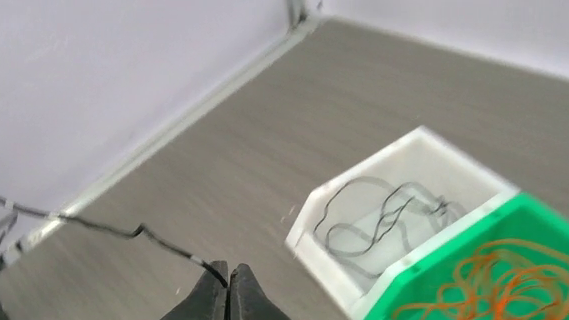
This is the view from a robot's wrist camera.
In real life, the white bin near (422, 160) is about 0.188 m long.
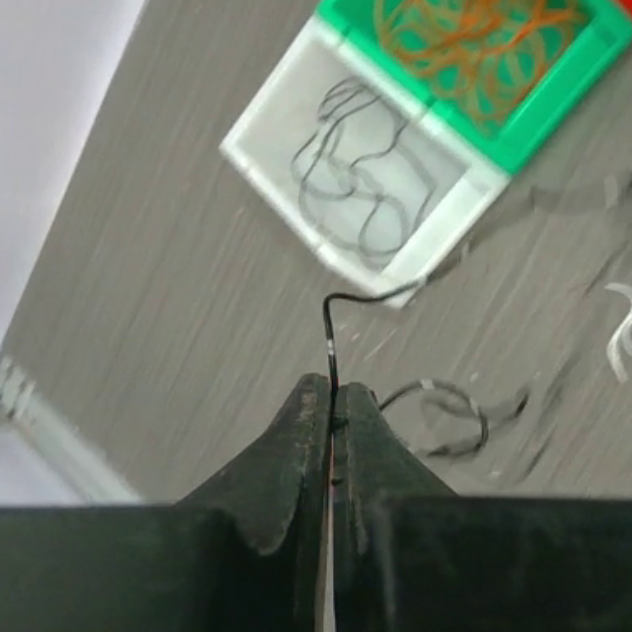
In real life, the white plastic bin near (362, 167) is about 0.186 m long.
